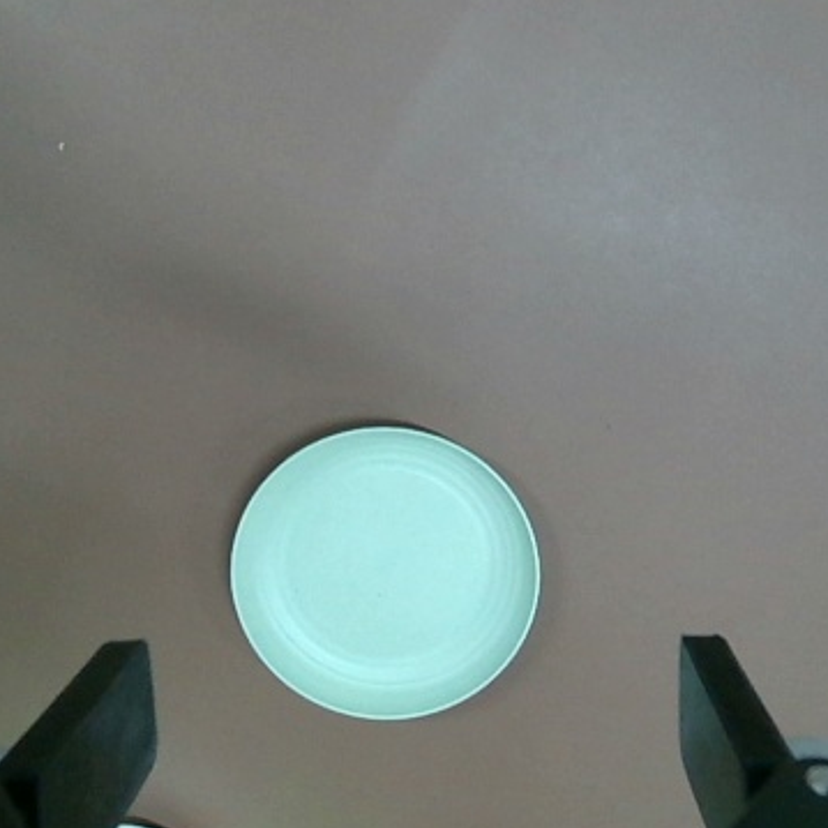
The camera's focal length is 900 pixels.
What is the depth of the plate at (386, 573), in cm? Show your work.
Real size ≈ 22.3 cm
Edges: (231, 573), (538, 573)
Apparent size = 538 - 231 = 307 px
Distance from the camera = focal length * real size / apparent size = 900 * 22.3 / 307 = 65.4 cm
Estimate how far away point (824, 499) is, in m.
0.66
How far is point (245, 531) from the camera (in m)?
0.64
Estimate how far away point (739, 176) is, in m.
0.63
